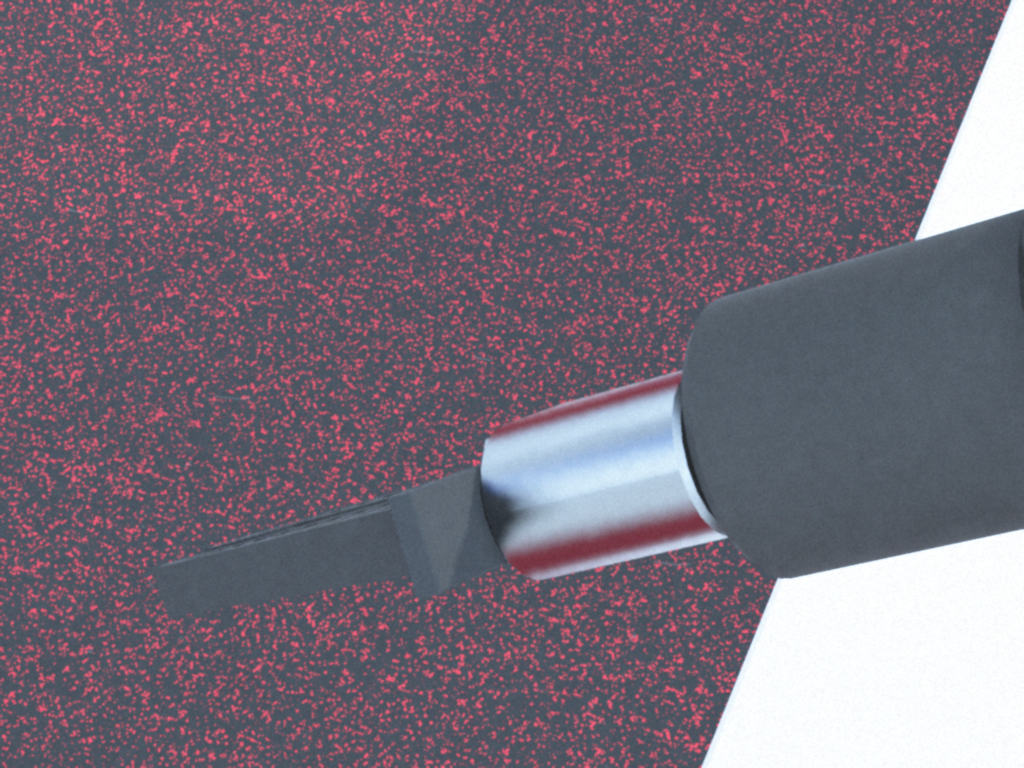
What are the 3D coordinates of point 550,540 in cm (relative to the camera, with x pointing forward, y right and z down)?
(41.5, 0.8, 3.1)

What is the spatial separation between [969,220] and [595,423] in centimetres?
37.7

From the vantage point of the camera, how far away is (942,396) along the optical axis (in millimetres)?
370

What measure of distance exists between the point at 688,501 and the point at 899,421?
46mm

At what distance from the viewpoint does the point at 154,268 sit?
1.472m

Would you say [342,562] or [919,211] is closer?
[342,562]

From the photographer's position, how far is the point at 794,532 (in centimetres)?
39.4

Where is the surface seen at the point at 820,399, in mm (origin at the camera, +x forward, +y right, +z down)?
(382, 56, 3)

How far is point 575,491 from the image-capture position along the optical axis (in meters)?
0.409

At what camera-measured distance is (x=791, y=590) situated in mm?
683

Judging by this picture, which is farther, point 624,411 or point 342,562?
point 342,562

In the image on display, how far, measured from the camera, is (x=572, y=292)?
4.765 feet

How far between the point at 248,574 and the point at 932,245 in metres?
0.170

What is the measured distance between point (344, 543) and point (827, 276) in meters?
0.116

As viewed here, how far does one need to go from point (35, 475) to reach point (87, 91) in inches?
12.56

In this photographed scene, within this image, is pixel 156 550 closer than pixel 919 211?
Yes

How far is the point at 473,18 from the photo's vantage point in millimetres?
1574

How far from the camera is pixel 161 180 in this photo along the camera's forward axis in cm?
150.9

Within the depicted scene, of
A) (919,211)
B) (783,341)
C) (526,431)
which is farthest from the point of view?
(919,211)

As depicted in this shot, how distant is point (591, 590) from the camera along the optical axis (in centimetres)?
134.2

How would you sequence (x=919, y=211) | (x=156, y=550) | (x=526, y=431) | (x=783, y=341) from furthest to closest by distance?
(x=919, y=211) > (x=156, y=550) > (x=526, y=431) > (x=783, y=341)

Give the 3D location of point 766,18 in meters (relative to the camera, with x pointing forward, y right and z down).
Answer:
(1.566, 0.191, -0.274)

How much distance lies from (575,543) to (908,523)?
0.067 m
